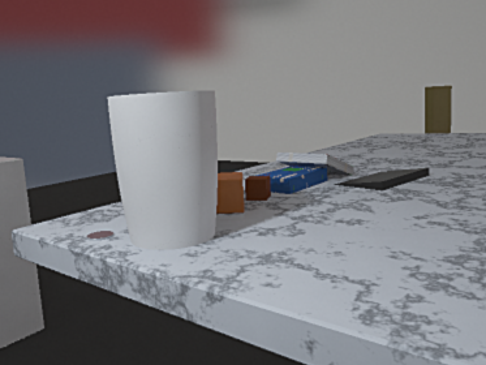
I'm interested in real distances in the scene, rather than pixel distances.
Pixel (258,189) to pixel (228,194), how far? 6.7 cm
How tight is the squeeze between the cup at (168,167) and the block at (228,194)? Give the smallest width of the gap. 3.7 cm
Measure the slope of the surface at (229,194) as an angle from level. 90 degrees
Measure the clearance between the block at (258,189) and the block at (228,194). 1.3 cm
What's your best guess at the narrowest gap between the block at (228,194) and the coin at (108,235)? 11.2 cm
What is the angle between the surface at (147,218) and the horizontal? 84 degrees
